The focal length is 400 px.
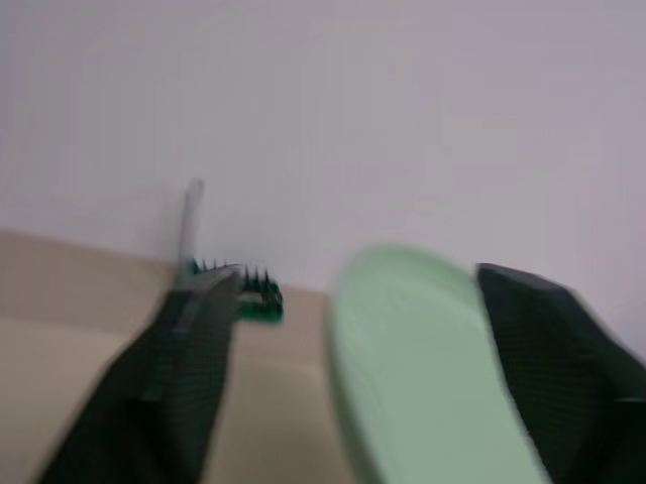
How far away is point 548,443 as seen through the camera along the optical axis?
0.072 meters

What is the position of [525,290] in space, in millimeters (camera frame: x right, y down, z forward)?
(41, 10, 81)

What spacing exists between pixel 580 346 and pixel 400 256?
0.572 feet

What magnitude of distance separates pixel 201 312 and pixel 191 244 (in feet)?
1.825

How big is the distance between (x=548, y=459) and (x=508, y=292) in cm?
3.3

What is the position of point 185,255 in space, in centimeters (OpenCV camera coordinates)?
(-20.8, 1.8, 60.0)

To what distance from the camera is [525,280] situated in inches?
3.28

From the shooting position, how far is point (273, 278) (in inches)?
25.55

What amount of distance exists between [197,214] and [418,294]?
1.426 ft

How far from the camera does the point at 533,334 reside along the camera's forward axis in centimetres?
7.7

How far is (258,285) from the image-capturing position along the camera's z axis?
58.1 centimetres

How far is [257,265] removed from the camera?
63.6cm

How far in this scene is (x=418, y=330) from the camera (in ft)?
0.712

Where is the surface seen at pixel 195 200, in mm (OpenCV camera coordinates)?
(-184, -63, 574)

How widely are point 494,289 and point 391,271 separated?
13.5cm

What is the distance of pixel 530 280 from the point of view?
0.083m

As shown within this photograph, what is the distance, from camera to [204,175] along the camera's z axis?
1.854ft
